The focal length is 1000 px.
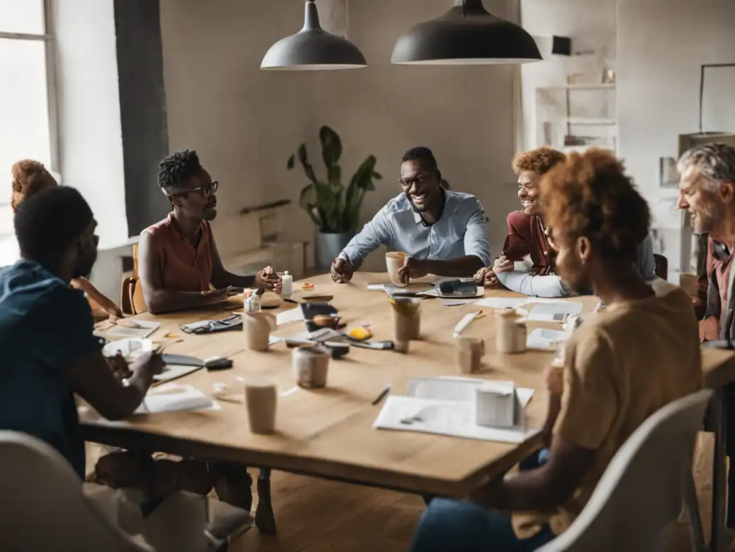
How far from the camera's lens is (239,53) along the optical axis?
236 inches

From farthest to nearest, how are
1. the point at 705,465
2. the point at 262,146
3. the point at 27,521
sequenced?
the point at 262,146, the point at 705,465, the point at 27,521

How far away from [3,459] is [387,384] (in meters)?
0.99

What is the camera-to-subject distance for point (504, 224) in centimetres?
728

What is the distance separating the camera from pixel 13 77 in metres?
4.96

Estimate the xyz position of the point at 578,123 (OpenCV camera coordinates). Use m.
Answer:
(1.59, -1.14, 7.51)

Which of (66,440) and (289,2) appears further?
(289,2)

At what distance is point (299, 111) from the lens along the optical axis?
6686mm

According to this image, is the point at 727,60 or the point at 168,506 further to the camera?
the point at 727,60

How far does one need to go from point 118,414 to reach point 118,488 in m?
0.29

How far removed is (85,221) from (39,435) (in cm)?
51

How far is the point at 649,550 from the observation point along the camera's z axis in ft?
6.41

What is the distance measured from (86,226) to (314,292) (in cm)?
158

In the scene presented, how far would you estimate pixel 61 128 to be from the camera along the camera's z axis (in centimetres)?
525

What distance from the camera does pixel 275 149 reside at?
21.1 feet

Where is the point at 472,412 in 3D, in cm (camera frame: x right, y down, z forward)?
(24, 31, 225)

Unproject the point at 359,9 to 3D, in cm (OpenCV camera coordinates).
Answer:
(-5, -189, 709)

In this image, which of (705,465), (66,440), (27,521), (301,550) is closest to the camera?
(27,521)

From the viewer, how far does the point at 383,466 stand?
192cm

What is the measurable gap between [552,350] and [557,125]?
4946mm

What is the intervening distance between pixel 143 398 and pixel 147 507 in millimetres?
269

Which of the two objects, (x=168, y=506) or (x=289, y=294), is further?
(x=289, y=294)

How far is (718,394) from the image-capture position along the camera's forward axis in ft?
9.39
